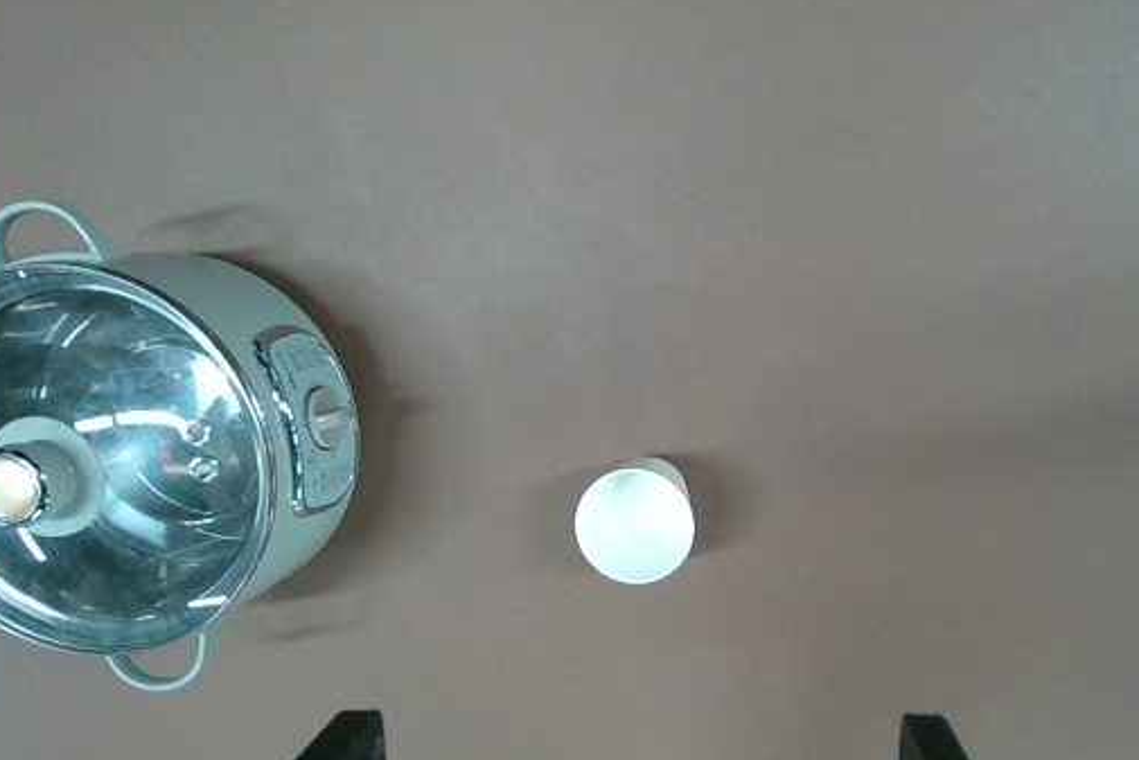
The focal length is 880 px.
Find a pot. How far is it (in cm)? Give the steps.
Pixel: (165, 422)
Endpoints: (67, 648), (204, 258)
Size in the image = sqrt((204 - 67)^2 + (648 - 258)^2) = 413 px
Physical size: about 25.8 cm
Distance from the camera = focal length * physical size / size in the image = 880 * 25.8 / 413 = 55.0 cm
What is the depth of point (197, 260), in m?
0.570
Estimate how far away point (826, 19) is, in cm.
57.6
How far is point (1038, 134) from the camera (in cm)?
58.3
